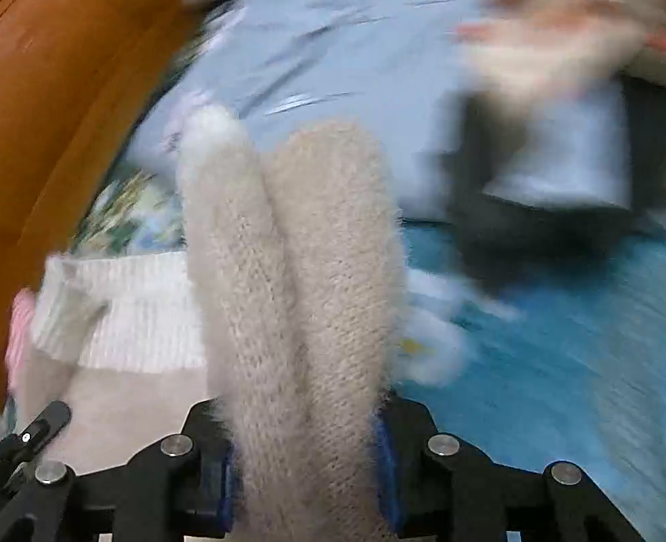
Going by depth from the camera, is pixel (638, 260) the nearer one relative to pixel (193, 76)? Yes or no?
Yes.

Going by depth from the camera, is pixel (106, 125) the nearer one relative to pixel (517, 347)? Yes or no?
No.

Going by depth from the camera, is pixel (15, 334) the nearer one relative to pixel (460, 85)? Yes or no?
No.

Checking: how far is pixel (360, 14) from my camera right now?
Approx. 50.7 centimetres.

